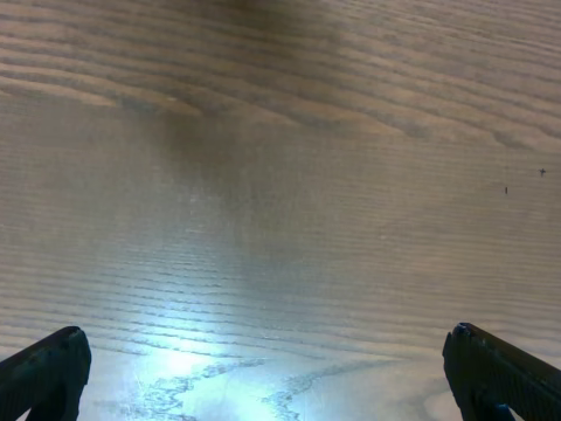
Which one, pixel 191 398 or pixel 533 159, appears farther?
pixel 533 159

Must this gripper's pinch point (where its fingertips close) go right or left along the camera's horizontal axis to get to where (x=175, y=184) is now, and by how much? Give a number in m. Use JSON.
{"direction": "left", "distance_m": 0.074}

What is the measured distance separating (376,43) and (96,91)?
0.718 feet

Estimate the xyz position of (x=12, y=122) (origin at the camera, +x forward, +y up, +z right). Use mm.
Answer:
(261, 63, -190)

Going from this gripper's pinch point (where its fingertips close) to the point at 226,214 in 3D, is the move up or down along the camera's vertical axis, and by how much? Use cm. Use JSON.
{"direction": "up", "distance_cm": 3.1}

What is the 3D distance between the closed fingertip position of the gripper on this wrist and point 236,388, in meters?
0.218

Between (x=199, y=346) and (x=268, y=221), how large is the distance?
0.107 meters

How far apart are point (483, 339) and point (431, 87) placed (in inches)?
10.85

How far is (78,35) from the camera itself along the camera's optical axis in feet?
0.880

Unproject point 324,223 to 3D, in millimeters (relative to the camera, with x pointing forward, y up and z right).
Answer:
(298, -10, 34)

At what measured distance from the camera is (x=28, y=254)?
0.262m

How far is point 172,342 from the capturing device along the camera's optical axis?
0.278m

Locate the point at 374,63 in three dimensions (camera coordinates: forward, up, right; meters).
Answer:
(0.305, 0.117, 0.075)

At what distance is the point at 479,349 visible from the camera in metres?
0.083

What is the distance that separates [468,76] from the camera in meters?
0.318

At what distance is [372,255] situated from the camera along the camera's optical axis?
0.304 metres

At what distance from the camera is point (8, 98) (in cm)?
26.0

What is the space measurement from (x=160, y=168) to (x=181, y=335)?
0.407 feet

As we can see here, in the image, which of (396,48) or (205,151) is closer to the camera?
(205,151)

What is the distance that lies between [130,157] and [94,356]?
5.78 inches

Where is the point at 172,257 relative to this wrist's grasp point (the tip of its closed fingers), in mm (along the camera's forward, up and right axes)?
(184, -1, -76)

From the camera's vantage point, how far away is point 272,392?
291 millimetres

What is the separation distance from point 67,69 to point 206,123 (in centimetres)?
10.6

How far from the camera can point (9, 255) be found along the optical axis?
260 millimetres

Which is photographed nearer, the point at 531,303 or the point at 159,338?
the point at 159,338
